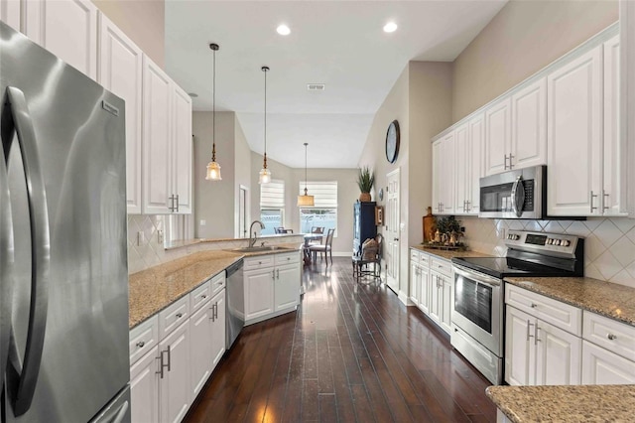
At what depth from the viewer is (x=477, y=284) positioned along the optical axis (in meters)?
2.62

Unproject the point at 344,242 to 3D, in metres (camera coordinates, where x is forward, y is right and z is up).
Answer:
(9.83, 0.92, -1.06)

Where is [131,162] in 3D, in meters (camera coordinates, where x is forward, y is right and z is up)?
(1.81, -1.16, 0.31)

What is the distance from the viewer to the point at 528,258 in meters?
2.59

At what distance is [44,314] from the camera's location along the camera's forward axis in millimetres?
737

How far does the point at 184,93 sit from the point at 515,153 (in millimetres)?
3035

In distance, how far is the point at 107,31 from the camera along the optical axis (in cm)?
164

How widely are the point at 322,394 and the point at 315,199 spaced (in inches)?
308

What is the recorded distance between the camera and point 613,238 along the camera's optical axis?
2.05 metres

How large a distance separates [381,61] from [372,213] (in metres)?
3.33

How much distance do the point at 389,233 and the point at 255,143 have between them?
4.47m

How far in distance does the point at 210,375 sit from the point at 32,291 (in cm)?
217

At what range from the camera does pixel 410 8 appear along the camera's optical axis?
319cm

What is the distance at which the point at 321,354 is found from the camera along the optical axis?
290 cm

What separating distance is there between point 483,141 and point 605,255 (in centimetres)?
154

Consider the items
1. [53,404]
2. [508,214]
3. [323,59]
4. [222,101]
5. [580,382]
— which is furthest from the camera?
[222,101]

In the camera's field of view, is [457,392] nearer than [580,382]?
No

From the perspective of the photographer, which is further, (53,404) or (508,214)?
(508,214)

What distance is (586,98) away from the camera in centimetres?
197

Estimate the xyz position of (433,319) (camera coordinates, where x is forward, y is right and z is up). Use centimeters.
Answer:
(364, 145, -135)

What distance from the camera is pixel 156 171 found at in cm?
207

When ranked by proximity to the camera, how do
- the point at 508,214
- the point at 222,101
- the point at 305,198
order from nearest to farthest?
1. the point at 508,214
2. the point at 222,101
3. the point at 305,198

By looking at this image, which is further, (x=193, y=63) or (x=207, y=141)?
(x=207, y=141)
